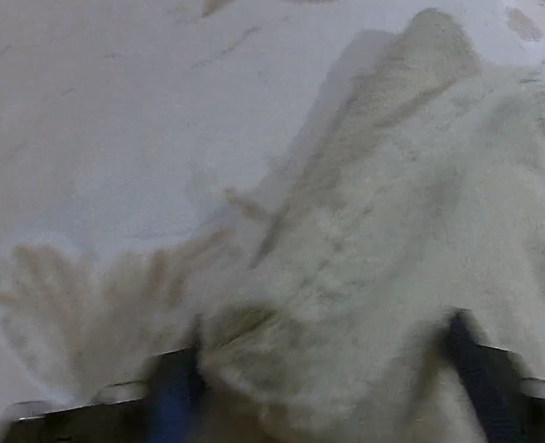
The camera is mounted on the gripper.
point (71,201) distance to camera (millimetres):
116
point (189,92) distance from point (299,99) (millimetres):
48
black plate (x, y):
not in the image
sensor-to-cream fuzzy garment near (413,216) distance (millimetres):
159
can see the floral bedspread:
1
